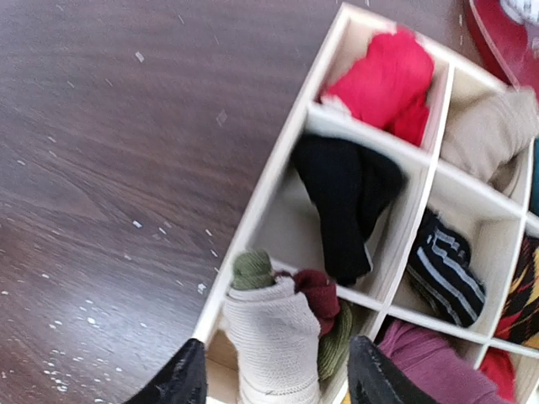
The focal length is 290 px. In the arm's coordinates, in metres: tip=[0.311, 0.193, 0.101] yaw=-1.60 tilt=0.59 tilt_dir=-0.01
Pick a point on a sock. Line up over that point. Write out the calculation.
Sock: at (272, 327)
Where the gripper would land: (278, 332)
Error right in the picture ~ -0.002 m
Error up in the picture ~ 0.003 m
Picture right, in the arm's axes = (cos(yaw), sin(yaw)) = (cos(-1.60), sin(-1.60)) = (-0.029, -1.000)
Picture up, in the arm's axes = (-sin(yaw), cos(yaw)) = (1.000, -0.029)
Move = error right * picture right + error up * picture up = -0.002 * (-0.029, -1.000) + 0.003 * (1.000, -0.029) = (0.003, 0.002) m
Goal = tip + move = (0.311, 0.193) + (0.003, 0.002) = (0.314, 0.195) m
Length of the move = sqrt(0.003**2 + 0.002**2) = 0.004 m
Lined up to begin with (within 0.02 m)? 0.004 < 0.02, so yes
